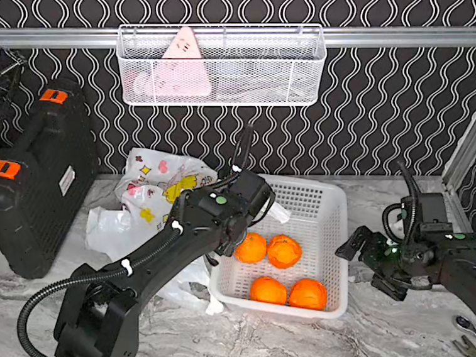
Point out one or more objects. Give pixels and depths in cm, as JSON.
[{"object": "black tool case", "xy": [31, 197], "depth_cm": 89.8}, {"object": "pink triangle item", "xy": [182, 71], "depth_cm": 88.0}]
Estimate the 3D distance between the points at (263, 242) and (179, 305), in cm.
23.0
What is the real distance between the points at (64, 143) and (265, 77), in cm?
44.1
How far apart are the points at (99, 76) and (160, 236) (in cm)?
58.0
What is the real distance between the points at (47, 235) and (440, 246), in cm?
74.2
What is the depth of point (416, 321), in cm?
97.7
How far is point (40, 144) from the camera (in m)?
0.951
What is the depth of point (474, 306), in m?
0.576
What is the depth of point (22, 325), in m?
0.510
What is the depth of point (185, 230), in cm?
63.1
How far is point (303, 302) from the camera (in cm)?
94.0
